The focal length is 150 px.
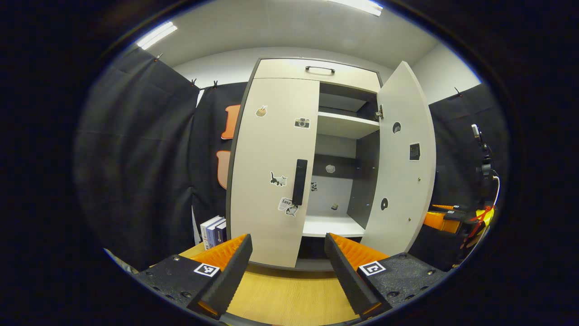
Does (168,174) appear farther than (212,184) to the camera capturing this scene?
No

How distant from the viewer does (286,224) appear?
441 mm

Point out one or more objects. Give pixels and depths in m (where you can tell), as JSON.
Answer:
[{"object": "white shelf", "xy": [346, 124], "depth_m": 0.493}, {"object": "shoe cabinet", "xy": [312, 163], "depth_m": 0.438}, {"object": "wooden tabletop", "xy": [289, 299]}]

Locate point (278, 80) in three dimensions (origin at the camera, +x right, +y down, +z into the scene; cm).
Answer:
(-3.6, -35.7, 45.5)

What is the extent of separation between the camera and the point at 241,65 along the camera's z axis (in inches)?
39.74

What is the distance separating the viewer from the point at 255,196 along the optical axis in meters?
0.45

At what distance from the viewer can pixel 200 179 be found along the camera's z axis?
38.42 inches

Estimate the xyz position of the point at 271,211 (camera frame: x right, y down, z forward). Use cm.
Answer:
(-5.5, 17.3, 44.5)

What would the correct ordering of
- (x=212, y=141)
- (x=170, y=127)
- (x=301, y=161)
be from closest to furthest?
(x=301, y=161)
(x=170, y=127)
(x=212, y=141)

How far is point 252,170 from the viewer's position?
0.45 metres

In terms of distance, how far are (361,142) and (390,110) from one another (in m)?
0.30

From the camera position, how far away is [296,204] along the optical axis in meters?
0.41

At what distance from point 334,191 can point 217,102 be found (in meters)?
1.15

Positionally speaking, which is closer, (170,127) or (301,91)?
(301,91)

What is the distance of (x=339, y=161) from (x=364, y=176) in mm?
171

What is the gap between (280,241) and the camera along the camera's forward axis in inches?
17.45

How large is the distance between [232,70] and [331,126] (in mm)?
1174

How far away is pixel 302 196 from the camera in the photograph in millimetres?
404
